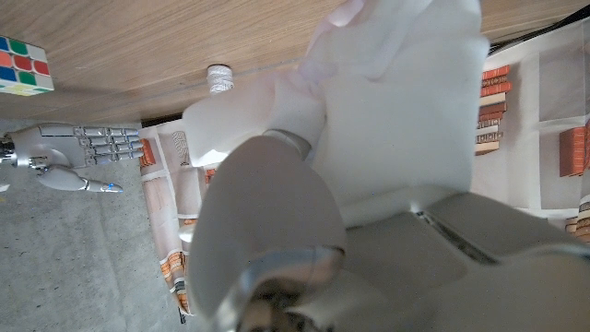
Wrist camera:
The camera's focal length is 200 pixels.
the point at column 525, row 124 distance from lens: 50.5cm
farthest of the point at column 257, row 32 and the point at column 107, row 265: the point at column 107, row 265
the point at column 58, row 107 z distance from camera: 60.2cm
range the point at column 58, row 107 to the point at column 56, row 197: 35.3cm
